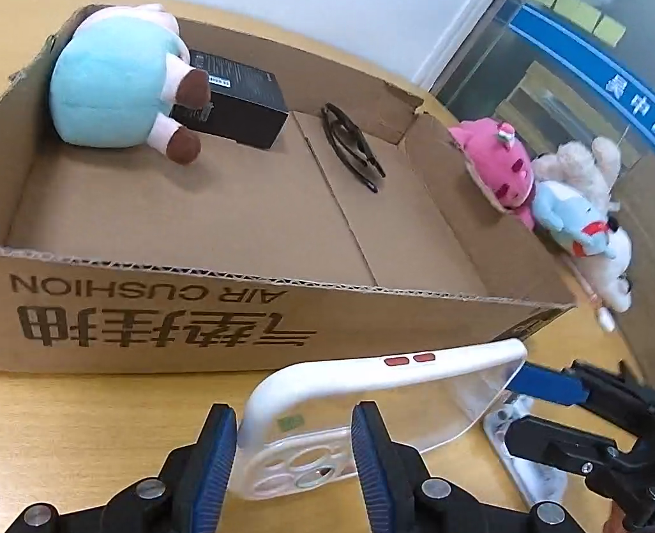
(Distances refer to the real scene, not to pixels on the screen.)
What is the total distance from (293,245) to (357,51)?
90.6 cm

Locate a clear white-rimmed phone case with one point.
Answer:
(385,402)

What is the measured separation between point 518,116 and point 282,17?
26.73 inches

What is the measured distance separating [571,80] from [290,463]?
1107 millimetres

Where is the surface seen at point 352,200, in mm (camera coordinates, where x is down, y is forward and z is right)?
(-63, 376, 24)

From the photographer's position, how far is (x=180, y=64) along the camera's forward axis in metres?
0.219

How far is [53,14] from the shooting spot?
1.375ft

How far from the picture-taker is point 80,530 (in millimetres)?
56

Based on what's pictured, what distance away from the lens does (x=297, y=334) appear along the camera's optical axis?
0.593ft

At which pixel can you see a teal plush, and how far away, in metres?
(110, 91), 0.203 metres

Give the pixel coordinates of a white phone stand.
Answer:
(525, 462)

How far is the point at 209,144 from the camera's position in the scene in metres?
0.326

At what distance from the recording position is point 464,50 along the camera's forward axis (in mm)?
1019

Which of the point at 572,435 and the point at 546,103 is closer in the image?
the point at 572,435

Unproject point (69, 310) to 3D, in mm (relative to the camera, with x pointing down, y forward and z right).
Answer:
(13, 114, -89)

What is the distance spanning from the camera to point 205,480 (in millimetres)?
77

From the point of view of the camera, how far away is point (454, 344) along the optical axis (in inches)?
10.53

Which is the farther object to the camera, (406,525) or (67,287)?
(67,287)

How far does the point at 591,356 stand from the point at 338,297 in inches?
21.09

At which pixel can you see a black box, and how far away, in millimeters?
(241, 98), 317 millimeters

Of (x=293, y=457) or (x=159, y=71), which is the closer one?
(x=293, y=457)

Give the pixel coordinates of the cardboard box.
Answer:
[168, 315]
